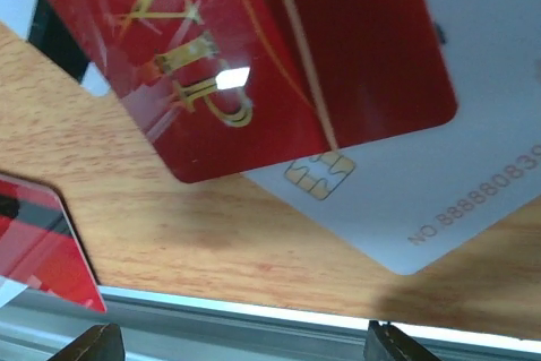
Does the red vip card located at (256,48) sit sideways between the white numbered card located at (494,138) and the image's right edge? no
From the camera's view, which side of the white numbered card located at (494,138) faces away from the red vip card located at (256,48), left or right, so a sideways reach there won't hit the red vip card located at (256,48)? right
